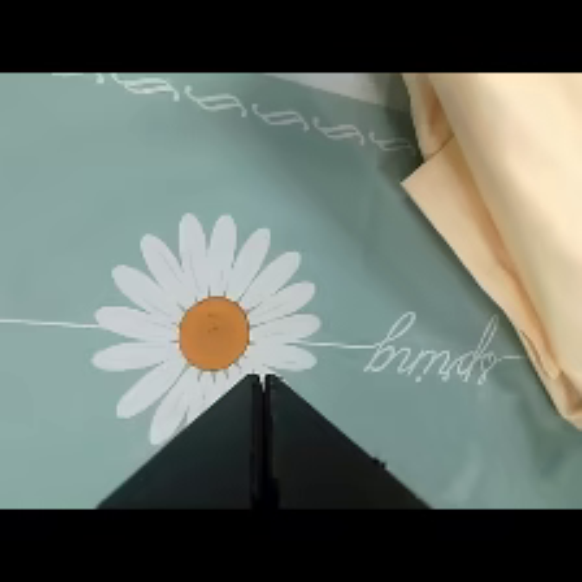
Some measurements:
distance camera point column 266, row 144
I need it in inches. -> Around 12.3 in.
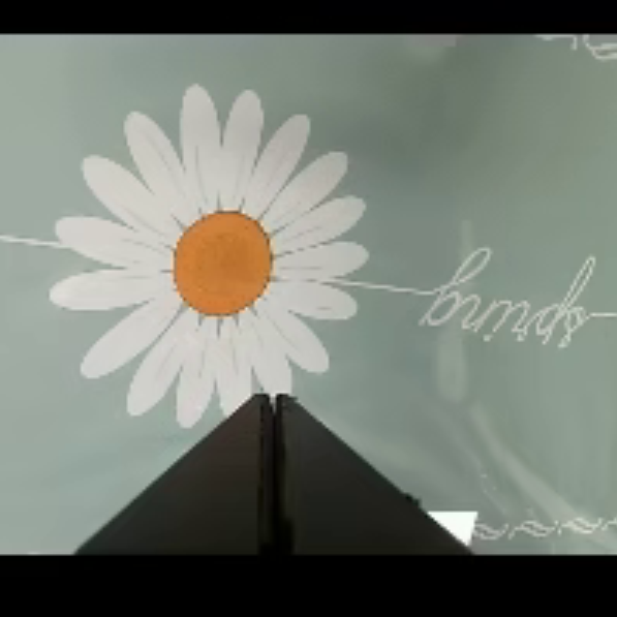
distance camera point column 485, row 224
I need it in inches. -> Around 12.4 in.
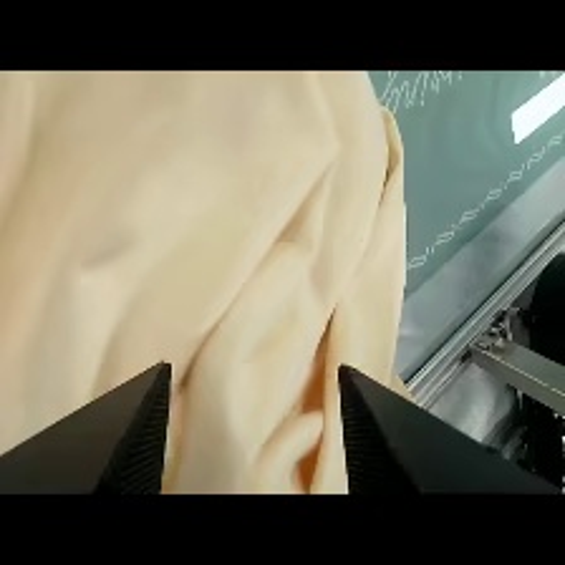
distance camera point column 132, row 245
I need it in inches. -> Around 11.0 in.
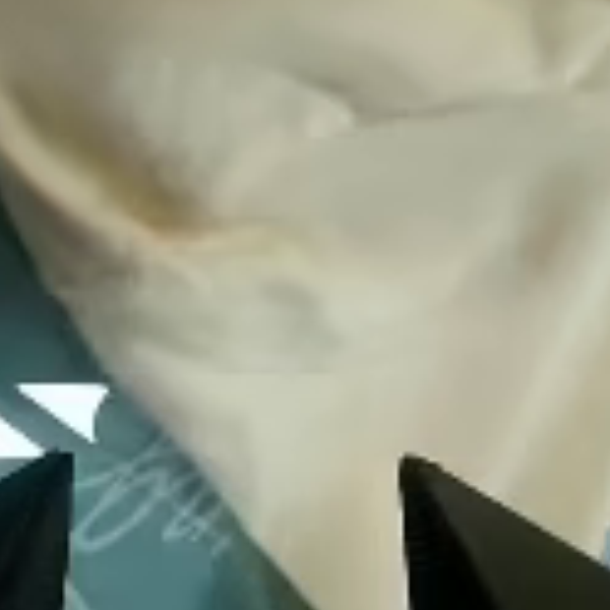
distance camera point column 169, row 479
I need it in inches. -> Around 8.0 in.
